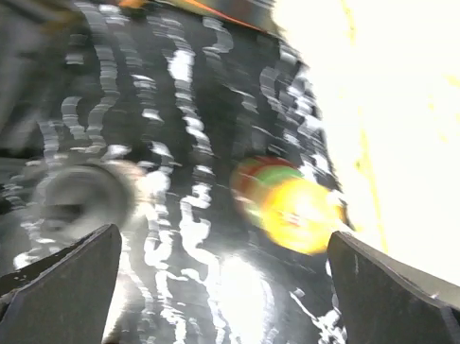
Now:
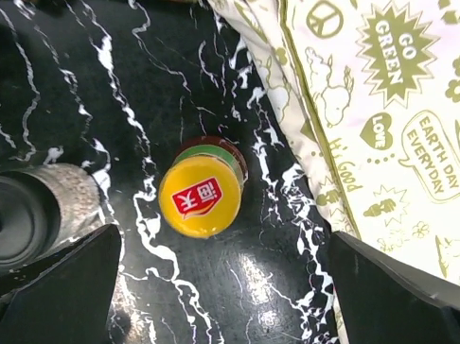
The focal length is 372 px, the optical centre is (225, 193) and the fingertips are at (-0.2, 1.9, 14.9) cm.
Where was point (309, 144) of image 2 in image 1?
[356, 175]
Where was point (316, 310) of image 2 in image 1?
[334, 329]
